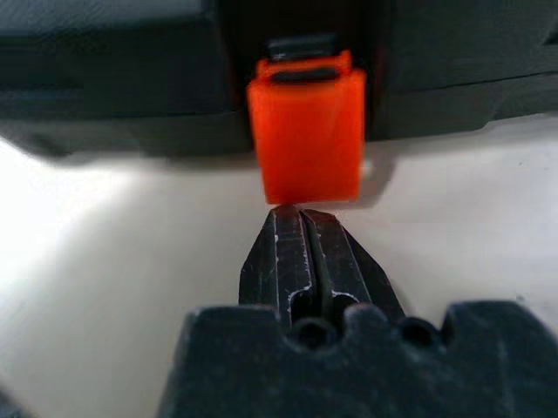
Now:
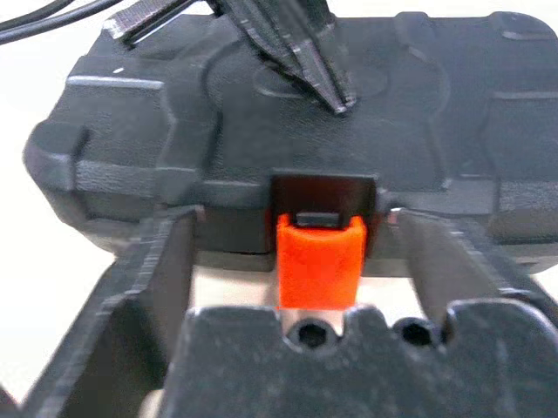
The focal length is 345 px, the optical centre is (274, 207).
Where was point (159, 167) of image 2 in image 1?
out of view
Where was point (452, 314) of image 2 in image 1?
on the gripper
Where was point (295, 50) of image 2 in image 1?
out of view
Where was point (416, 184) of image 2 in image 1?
out of view
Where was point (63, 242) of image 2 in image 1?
out of view
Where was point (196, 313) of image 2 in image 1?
on the gripper
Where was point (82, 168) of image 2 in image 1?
out of view
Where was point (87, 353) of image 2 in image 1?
out of view
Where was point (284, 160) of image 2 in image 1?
out of view
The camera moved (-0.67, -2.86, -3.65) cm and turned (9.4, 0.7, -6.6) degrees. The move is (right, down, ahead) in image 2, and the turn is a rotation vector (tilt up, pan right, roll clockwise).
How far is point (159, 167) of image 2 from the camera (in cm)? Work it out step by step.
Match in image 1: out of view, so can't triangulate
Depth: about 11.5 cm
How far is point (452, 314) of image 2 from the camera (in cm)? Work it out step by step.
Match in image 1: it moves with the camera, so can't triangulate
Depth: about 5.3 cm
